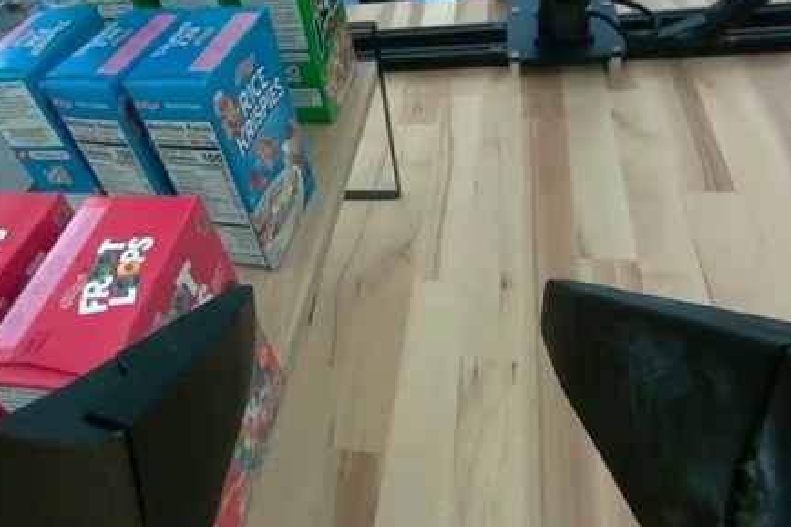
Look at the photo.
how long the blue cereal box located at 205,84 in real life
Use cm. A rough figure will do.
13cm
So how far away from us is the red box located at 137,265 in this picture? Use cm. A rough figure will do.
17cm
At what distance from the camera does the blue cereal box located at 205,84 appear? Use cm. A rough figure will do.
25cm
